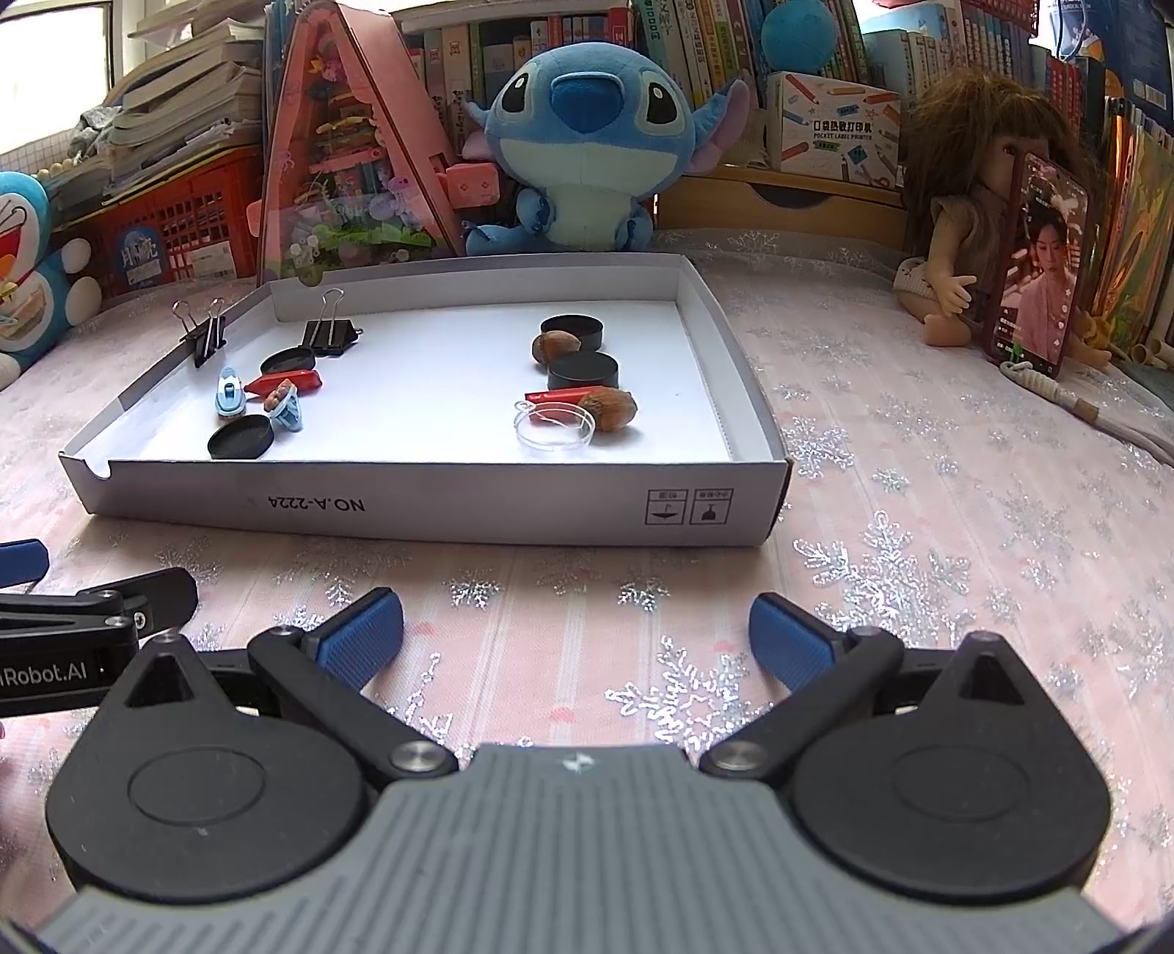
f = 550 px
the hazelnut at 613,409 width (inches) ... 0.7
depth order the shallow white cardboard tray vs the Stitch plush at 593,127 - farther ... Stitch plush
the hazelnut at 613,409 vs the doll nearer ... hazelnut
